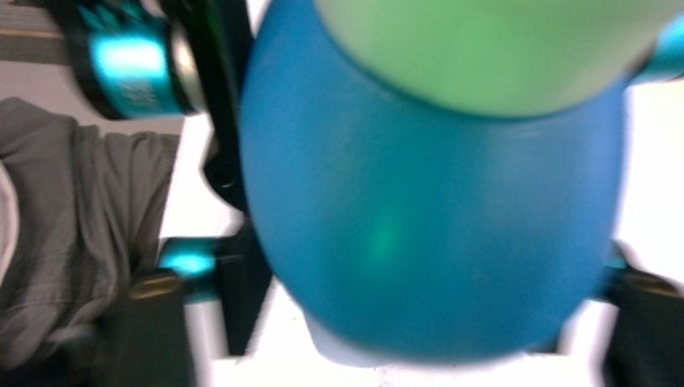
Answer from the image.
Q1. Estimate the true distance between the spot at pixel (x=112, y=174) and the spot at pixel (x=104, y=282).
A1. 111 millimeters

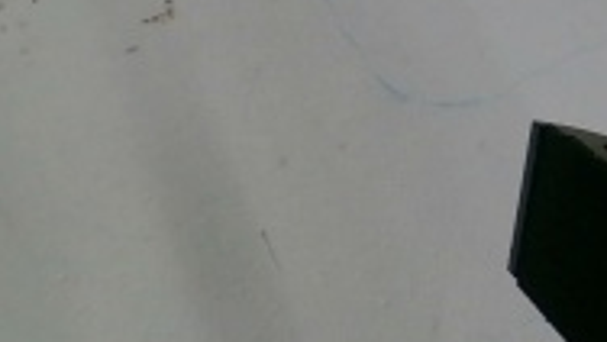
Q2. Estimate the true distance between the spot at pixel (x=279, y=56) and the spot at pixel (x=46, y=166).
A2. 95 millimeters

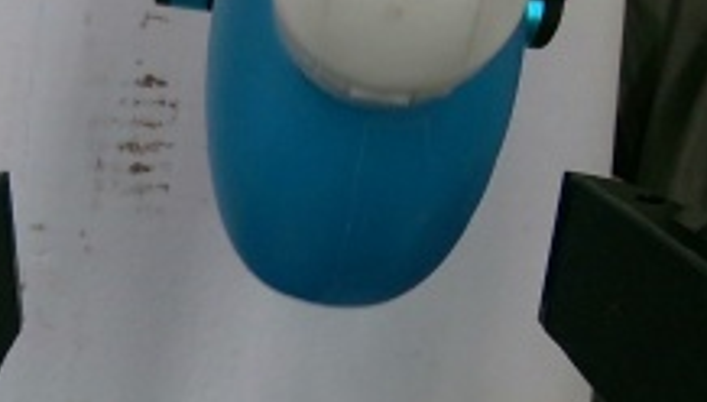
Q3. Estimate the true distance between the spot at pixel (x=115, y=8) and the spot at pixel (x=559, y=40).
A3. 231 millimeters

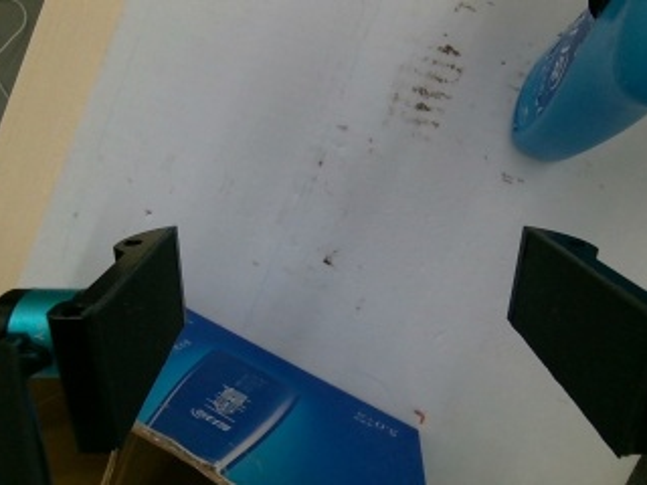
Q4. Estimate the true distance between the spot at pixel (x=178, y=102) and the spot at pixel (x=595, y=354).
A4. 351 millimeters

